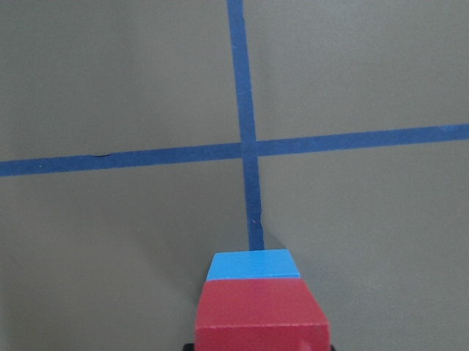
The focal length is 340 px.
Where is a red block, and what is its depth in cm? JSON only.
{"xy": [245, 314], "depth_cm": 13.5}
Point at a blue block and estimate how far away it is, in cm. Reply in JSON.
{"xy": [229, 263], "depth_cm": 19.7}
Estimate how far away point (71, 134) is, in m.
0.22
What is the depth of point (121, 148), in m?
0.22
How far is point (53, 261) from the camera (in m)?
0.23
